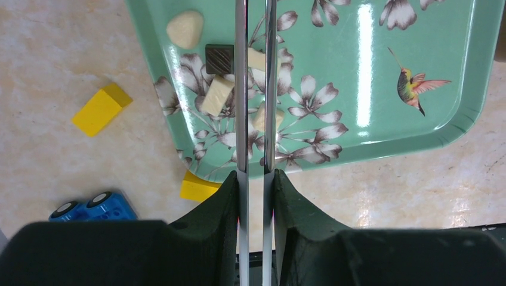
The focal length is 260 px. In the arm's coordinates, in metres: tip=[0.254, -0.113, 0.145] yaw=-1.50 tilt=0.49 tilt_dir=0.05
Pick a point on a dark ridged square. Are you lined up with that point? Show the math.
Dark ridged square: pixel (218, 52)
Where the gripper would land: (255, 120)
Error right in the image ~ -0.033 m
Error up in the image ~ 0.063 m
Image right, in the arm's axes = (cos(yaw), sin(yaw)) = (cos(-1.50), sin(-1.50)) = (0.071, -0.997)
Image up, in the arm's axes = (-sin(yaw), cos(yaw)) = (0.997, 0.071)
Move = error right * image right + error up * image up = -0.033 * (0.071, -0.997) + 0.063 * (0.997, 0.071) = (0.060, 0.037) m
New position = tip + move = (0.254, -0.113) + (0.060, 0.037) = (0.314, -0.076) m
Length of the move = sqrt(0.060**2 + 0.037**2) = 0.070 m
Lined up (within 0.02 m)? 0.070 >= 0.02, so no
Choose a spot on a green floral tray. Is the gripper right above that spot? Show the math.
Green floral tray: pixel (371, 108)
Where the gripper would land: (255, 120)
Error right in the image ~ 0.119 m
Error up in the image ~ 0.009 m
Image right, in the arm's axes = (cos(yaw), sin(yaw)) = (cos(-1.50), sin(-1.50)) = (0.071, -0.997)
Image up, in the arm's axes = (-sin(yaw), cos(yaw)) = (0.997, 0.071)
Move = error right * image right + error up * image up = 0.119 * (0.071, -0.997) + 0.009 * (0.997, 0.071) = (0.017, -0.118) m
New position = tip + move = (0.254, -0.113) + (0.017, -0.118) = (0.271, -0.231) m
Length of the move = sqrt(0.017**2 + (-0.118)**2) = 0.119 m
Lined up (within 0.02 m)? 0.119 >= 0.02, so no
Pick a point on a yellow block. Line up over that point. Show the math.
Yellow block: pixel (110, 100)
Where the gripper would land: (255, 120)
Error right in the image ~ -0.136 m
Error up in the image ~ 0.022 m
Image right, in the arm's axes = (cos(yaw), sin(yaw)) = (cos(-1.50), sin(-1.50)) = (0.071, -0.997)
Image up, in the arm's axes = (-sin(yaw), cos(yaw)) = (0.997, 0.071)
Move = error right * image right + error up * image up = -0.136 * (0.071, -0.997) + 0.022 * (0.997, 0.071) = (0.012, 0.137) m
New position = tip + move = (0.254, -0.113) + (0.012, 0.137) = (0.266, 0.024) m
Length of the move = sqrt(0.012**2 + 0.137**2) = 0.138 m
Lined up to begin with (within 0.02 m)? 0.138 >= 0.02, so no
